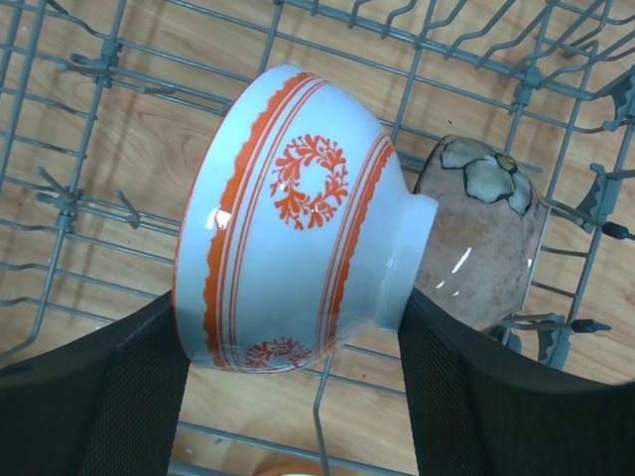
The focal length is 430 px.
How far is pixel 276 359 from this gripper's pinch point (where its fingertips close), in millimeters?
33

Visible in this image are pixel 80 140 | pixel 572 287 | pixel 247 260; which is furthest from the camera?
pixel 572 287

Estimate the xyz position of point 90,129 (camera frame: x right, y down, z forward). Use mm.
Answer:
(-166, -80, 309)

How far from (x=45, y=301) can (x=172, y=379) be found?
0.902 ft

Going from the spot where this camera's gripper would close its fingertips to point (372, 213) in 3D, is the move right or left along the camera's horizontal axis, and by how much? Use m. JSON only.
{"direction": "right", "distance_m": 0.022}

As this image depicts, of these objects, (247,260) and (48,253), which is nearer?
(247,260)

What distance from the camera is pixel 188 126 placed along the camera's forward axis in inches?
13.53

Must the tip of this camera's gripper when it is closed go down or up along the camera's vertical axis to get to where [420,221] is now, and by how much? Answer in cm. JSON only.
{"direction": "up", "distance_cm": 2.3}

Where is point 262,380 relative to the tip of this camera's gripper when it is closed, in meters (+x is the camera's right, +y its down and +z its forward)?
(-0.039, 0.101, 0.209)

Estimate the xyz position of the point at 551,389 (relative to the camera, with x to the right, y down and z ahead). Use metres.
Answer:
(0.031, 0.020, 0.056)

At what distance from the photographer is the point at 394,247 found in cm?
12.2

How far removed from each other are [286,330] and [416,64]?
282 millimetres

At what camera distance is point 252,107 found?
0.363 ft

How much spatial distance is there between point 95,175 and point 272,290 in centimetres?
29.2

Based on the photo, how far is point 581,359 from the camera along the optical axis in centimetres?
38.4

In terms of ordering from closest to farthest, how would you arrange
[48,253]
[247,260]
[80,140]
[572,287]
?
[247,260], [80,140], [48,253], [572,287]

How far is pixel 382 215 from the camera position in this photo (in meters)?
0.119

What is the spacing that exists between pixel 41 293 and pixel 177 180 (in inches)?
5.58

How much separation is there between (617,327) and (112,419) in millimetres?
437

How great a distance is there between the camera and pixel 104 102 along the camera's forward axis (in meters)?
0.336

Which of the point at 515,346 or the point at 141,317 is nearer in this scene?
the point at 141,317

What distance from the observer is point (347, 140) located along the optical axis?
117mm

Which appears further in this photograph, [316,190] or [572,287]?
[572,287]

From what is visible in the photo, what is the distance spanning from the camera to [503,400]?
0.065 meters

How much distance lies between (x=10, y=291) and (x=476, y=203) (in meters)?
0.354

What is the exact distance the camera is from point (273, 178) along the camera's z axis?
0.346ft

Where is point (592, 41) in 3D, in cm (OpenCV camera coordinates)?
(21.5, -15.4, 33.0)
